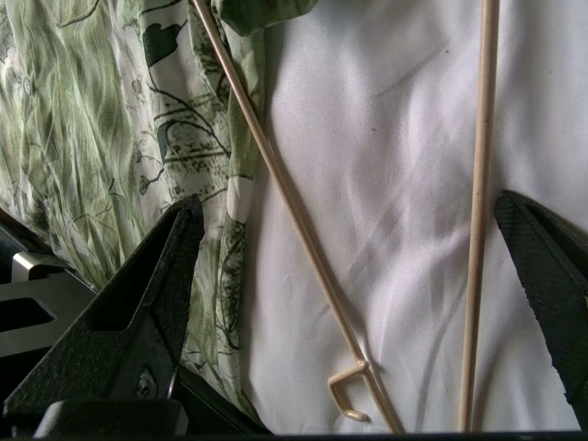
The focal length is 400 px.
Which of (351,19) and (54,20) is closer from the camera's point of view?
(351,19)

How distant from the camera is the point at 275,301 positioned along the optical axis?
0.621ft

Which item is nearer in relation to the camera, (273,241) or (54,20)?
(273,241)

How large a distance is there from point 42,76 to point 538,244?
352 millimetres

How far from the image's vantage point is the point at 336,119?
0.144 meters

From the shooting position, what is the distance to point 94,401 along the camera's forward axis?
0.199 feet

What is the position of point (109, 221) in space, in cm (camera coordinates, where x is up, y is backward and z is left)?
(0.0, -30.2, 13.6)

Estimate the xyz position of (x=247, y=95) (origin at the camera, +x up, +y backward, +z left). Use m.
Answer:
(0.053, -0.169, 0.020)

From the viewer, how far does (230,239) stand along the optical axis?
0.189 meters

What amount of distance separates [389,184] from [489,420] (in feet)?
0.281

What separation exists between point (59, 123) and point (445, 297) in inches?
12.22

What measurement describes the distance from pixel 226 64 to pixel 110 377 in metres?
0.136

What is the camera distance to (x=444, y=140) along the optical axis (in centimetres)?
11.8

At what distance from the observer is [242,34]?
0.442 feet

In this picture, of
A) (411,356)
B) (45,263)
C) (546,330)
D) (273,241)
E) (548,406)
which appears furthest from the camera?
(45,263)

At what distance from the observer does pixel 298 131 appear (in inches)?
6.19

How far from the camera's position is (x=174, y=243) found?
97mm
